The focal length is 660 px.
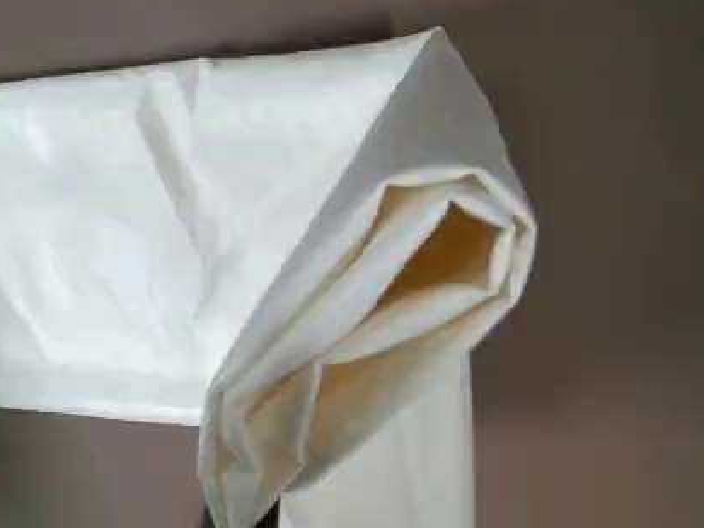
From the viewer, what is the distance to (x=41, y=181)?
15.85 inches

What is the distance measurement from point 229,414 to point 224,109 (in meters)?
0.256

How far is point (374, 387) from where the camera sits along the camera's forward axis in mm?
156

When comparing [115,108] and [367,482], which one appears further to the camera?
[115,108]

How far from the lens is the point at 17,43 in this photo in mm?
380

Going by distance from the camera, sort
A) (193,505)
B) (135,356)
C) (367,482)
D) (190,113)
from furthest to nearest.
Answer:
(193,505)
(135,356)
(190,113)
(367,482)

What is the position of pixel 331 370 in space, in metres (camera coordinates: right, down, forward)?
(-0.005, 0.024, 0.146)

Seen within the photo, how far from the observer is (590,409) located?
372 millimetres

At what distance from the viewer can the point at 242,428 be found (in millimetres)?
129

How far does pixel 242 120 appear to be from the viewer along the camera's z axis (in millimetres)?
353

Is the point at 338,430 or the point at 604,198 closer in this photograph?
the point at 338,430

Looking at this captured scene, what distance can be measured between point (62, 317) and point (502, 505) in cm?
31.6

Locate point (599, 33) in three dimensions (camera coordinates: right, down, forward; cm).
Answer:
(10.7, -10.1, 30.4)

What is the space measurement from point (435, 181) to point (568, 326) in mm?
243

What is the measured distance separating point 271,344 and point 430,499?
5.12 inches

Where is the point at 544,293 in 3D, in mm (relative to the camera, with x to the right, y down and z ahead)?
(99, 16, 355)

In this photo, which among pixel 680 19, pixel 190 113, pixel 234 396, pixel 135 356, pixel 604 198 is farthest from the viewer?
pixel 135 356

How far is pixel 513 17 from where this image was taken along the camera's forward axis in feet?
1.017

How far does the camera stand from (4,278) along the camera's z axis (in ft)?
1.459

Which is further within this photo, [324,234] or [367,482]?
[367,482]

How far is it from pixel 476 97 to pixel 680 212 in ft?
0.542

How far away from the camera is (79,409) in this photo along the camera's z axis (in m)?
0.473

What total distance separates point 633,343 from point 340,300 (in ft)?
0.861
